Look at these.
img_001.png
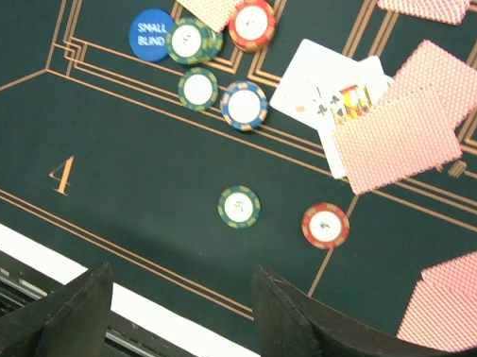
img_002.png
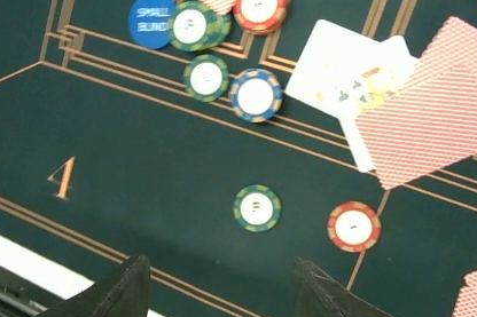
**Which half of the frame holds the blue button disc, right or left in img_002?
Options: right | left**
left

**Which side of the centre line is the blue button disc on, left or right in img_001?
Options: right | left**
left

